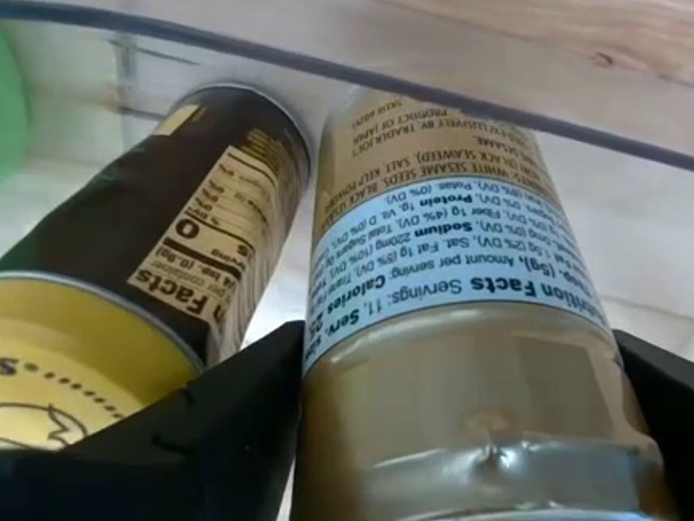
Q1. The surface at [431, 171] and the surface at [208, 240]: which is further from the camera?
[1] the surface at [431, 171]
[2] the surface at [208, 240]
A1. 2

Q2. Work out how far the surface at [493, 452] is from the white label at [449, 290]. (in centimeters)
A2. 2.5 cm

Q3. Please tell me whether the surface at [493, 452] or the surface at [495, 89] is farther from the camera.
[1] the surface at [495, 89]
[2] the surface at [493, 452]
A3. 1

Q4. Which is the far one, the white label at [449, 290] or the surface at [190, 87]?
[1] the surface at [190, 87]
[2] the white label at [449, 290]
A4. 1

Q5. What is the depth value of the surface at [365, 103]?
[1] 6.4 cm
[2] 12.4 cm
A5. 2

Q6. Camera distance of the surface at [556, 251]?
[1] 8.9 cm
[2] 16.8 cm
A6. 1

